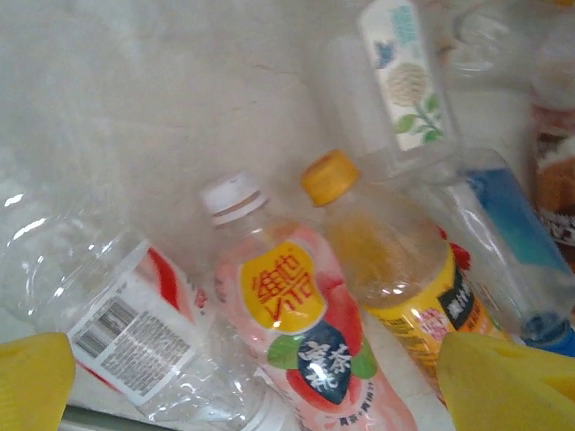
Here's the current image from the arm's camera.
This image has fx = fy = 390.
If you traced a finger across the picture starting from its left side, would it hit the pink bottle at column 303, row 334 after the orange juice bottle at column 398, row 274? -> no
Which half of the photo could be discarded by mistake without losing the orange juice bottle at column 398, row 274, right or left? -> left
